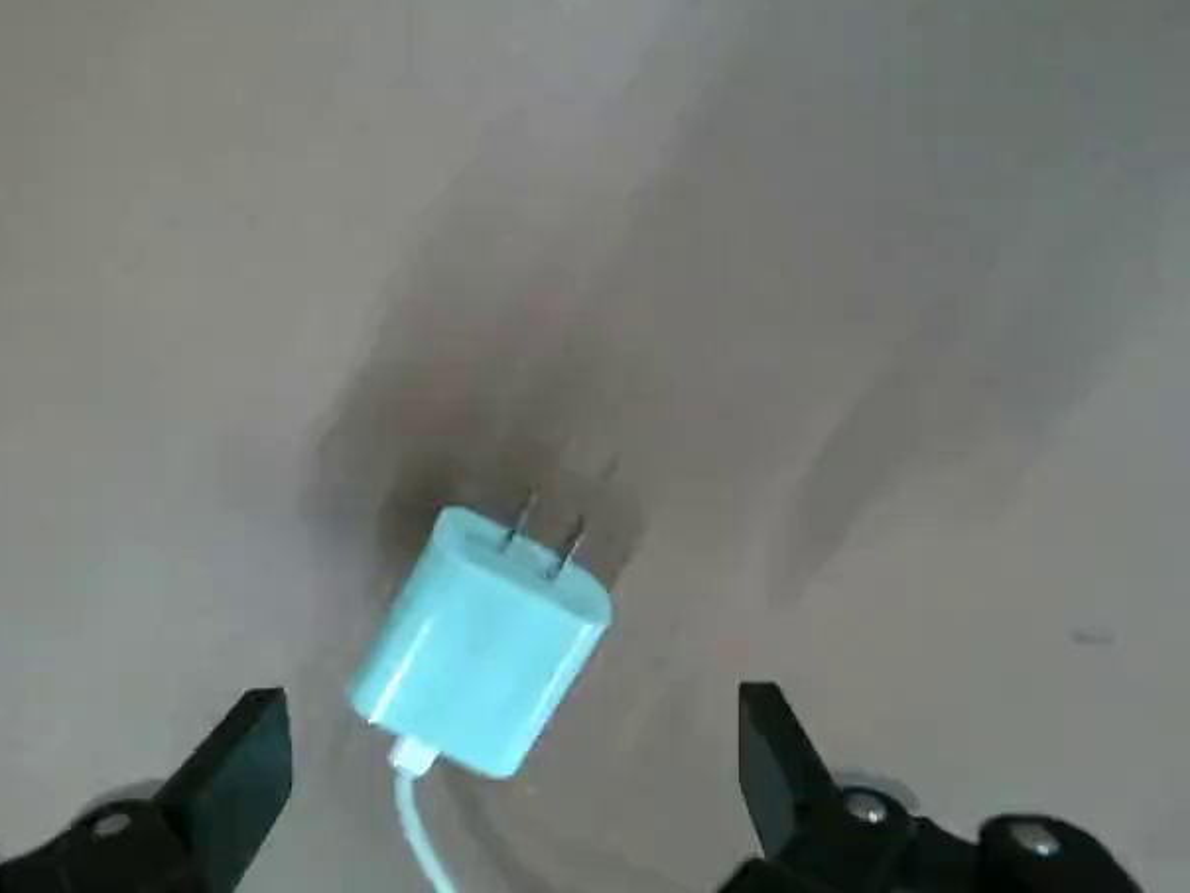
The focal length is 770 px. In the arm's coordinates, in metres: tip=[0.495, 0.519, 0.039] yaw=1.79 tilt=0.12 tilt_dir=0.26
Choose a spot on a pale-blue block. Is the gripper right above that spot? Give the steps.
Pale-blue block: at (487, 641)
Spot straight below the gripper: (521, 678)
Offset right in the image ≈ -0.007 m
Offset up in the image ≈ 0.009 m
Image right, in the arm's axes = (cos(yaw), sin(yaw)) = (cos(1.79), sin(1.79)) = (-0.217, 0.976)
Image up, in the arm's axes = (-sin(yaw), cos(yaw)) = (-0.976, -0.217)
Move = offset right × image right + offset up × image up = -0.007 × (-0.217, 0.976) + 0.009 × (-0.976, -0.217) = (-0.007, -0.009) m
Goal = tip + move = (0.495, 0.519) + (-0.007, -0.009) = (0.488, 0.510) m
Distance to move = √((-0.007)² + (-0.009)²) = 0.011 m
Lined up (within 0.02 m)? 0.011 < 0.02, so yes
